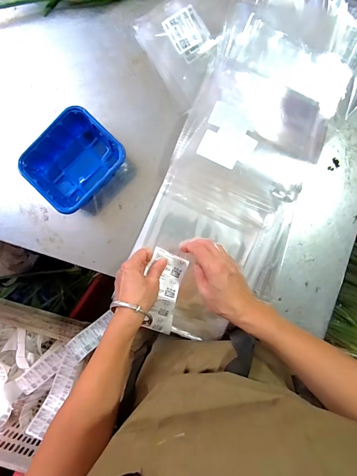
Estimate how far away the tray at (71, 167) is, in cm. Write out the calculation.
Endpoints: (104, 127), (40, 194)
Actual size ≈ 15.2 cm
Size in the image = √((104 - 40)² + (194 - 127)²) = 93 px
Focal length ≈ 290 px
Depth = focal length × actual size / size in the image = 290 × 15.2 / 93 = 47.4 cm
